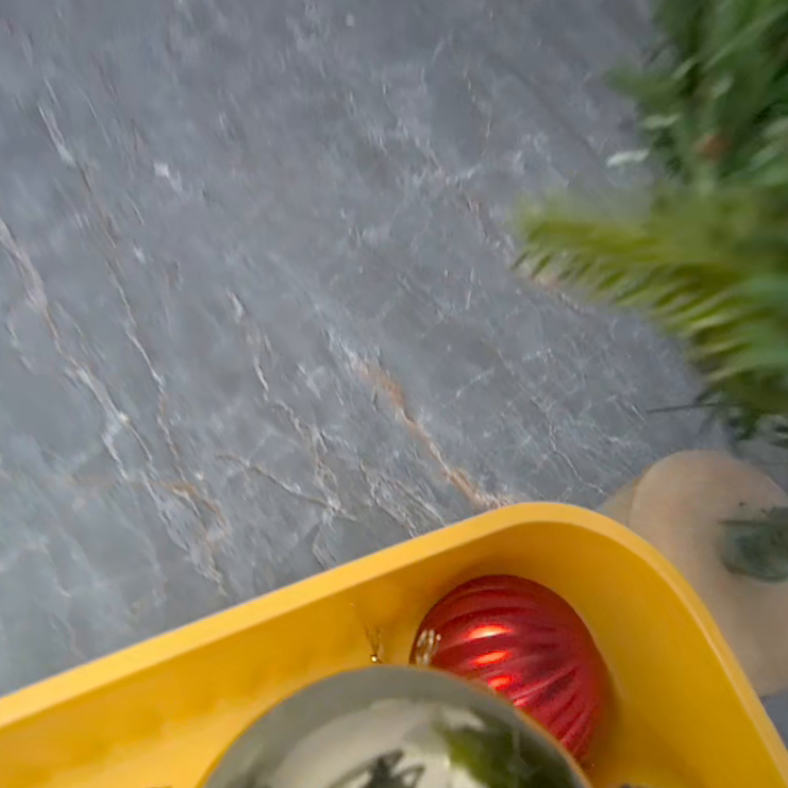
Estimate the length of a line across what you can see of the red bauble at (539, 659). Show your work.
Real size ≈ 5.5 cm
Edges: (438, 599), (607, 701)
Size in pixels = √((607 - 438)² + (701 - 599)²) = 197 px
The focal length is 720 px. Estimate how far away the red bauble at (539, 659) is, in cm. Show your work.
Depth = focal length · real size / size in pixels = 720 · 5.5 / 197 = 20.1 cm
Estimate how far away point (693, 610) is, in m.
0.202
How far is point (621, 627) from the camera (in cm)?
21.8
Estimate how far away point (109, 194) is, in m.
0.293
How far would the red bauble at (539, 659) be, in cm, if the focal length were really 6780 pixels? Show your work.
Depth = focal length · real size / size in pixels = 6780 · 5.5 / 197 = 189.3 cm
